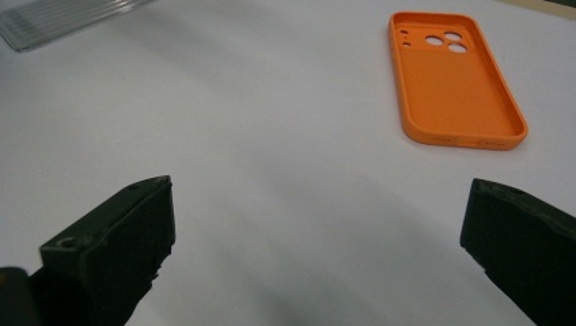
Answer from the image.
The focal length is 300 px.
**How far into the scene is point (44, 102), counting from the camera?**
Roughly 8.7 inches.

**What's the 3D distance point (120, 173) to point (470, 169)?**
Roughly 8.3 inches.

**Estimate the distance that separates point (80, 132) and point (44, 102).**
Roughly 2.1 inches.

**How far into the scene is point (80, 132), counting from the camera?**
Roughly 7.9 inches.

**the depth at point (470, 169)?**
Roughly 6.9 inches.

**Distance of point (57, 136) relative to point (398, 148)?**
Roughly 8.9 inches.

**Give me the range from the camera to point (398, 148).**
Roughly 7.3 inches.

